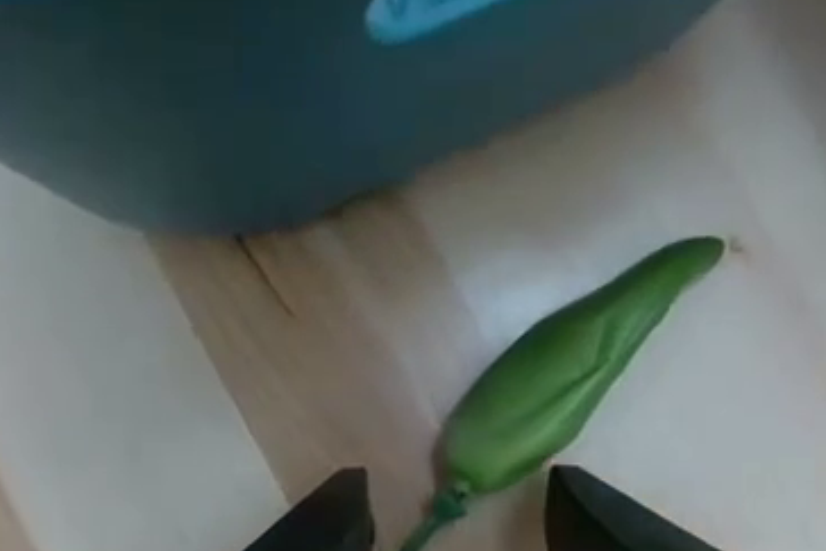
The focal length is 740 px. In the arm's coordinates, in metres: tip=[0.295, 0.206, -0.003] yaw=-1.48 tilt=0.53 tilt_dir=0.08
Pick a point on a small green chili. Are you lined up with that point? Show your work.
Small green chili: at (575, 384)
Spot straight below the gripper: (459, 499)
Error right in the picture ≈ 0.017 m
Error up in the picture ≈ 0.017 m
Picture right, in the arm's axes = (cos(yaw), sin(yaw)) = (cos(-1.48), sin(-1.48)) = (0.091, -0.996)
Picture up, in the arm's axes = (-sin(yaw), cos(yaw)) = (0.996, 0.091)
Move = error right × picture right + error up × picture up = 0.017 × (0.091, -0.996) + 0.017 × (0.996, 0.091) = (0.018, -0.015) m
Target = tip + move = (0.295, 0.206) + (0.018, -0.015) = (0.313, 0.191) m
Distance to move = √(0.018² + (-0.015)²) = 0.023 m
Lined up (within 0.02 m)? 0.023 ≥ 0.02, so no
